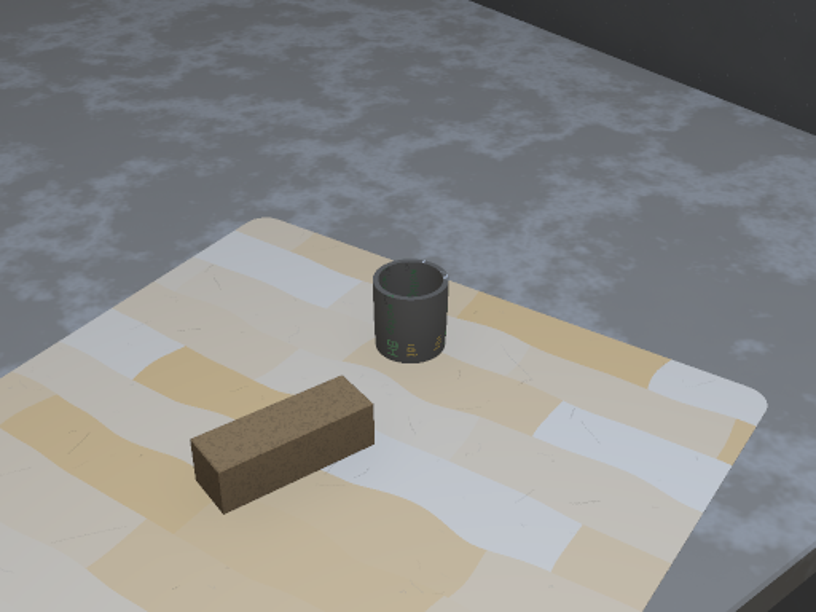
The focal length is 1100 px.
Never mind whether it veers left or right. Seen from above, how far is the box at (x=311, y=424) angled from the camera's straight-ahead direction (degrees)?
approx. 54°
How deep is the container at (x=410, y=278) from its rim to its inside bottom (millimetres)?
approx. 47 mm
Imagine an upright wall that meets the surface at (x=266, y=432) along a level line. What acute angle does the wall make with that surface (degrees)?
approx. 90°
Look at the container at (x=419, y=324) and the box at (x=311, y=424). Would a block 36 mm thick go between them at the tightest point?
yes
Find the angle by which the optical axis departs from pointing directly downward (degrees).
approx. 56°
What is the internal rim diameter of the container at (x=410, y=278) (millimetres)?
approx. 42 mm
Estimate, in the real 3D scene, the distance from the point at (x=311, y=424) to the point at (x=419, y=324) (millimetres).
approx. 117 mm
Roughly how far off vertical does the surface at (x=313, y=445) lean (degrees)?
approx. 0°
